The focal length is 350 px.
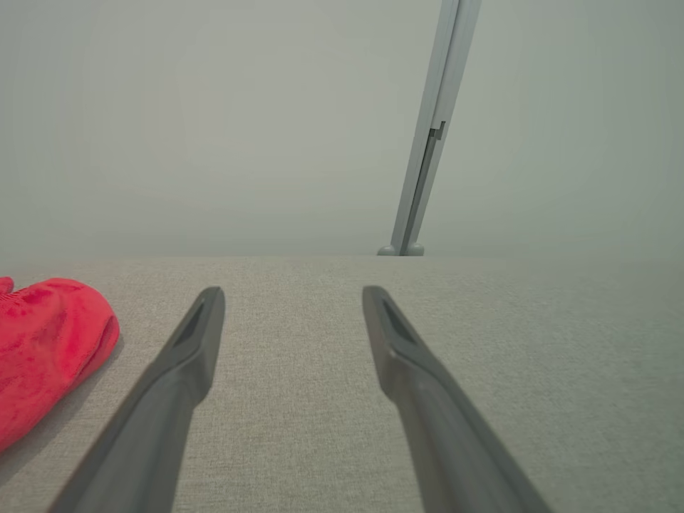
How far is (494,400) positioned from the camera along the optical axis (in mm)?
269

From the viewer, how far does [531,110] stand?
730 mm

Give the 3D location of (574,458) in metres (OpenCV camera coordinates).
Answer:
(0.153, 0.133, 0.236)

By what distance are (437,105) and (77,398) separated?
2.332ft

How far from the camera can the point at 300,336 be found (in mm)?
303

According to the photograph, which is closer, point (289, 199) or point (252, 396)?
point (252, 396)

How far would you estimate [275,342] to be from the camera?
0.292 meters

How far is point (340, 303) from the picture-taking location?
359 millimetres

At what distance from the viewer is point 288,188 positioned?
69.1 centimetres

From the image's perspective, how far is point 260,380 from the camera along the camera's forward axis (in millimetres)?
254

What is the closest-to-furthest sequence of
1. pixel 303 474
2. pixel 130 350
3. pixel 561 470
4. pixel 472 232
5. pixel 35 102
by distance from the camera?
pixel 303 474
pixel 561 470
pixel 130 350
pixel 35 102
pixel 472 232

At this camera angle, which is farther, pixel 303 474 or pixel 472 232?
pixel 472 232

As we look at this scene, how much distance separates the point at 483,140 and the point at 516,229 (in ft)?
0.795

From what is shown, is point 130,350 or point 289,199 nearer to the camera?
point 130,350

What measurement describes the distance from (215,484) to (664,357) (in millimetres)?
408

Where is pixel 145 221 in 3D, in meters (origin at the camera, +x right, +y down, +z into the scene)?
(-0.387, -0.071, 0.655)

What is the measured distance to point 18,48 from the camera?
48.0 centimetres

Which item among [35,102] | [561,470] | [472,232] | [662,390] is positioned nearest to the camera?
[561,470]

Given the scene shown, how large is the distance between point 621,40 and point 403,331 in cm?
89.4

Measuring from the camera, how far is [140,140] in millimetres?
587

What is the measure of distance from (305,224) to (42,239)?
52.8cm

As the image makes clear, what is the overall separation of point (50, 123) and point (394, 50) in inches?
23.54

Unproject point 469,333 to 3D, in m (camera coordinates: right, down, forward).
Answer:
(0.118, 0.072, 0.337)
